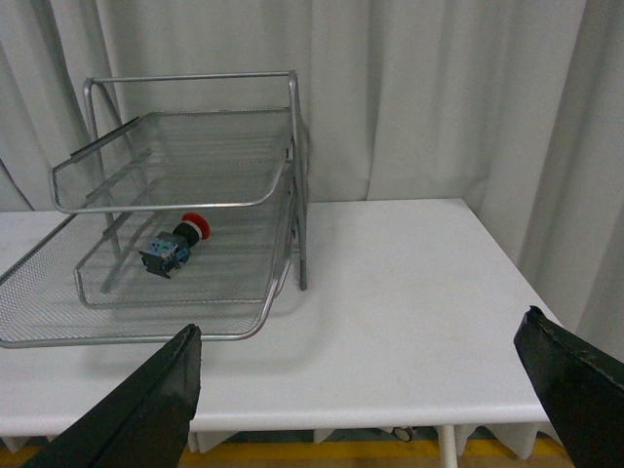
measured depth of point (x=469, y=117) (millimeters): 667
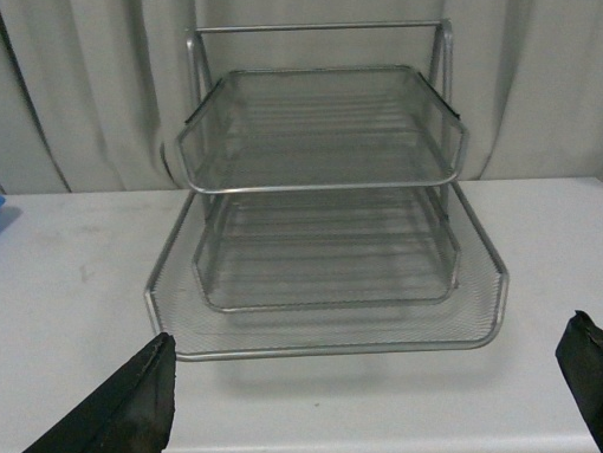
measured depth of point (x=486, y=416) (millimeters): 381
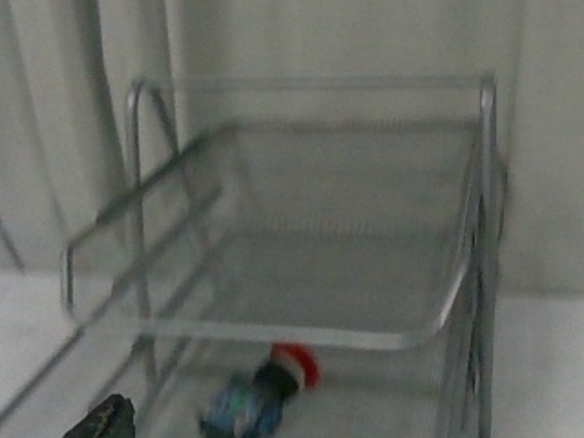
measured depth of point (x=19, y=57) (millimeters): 722
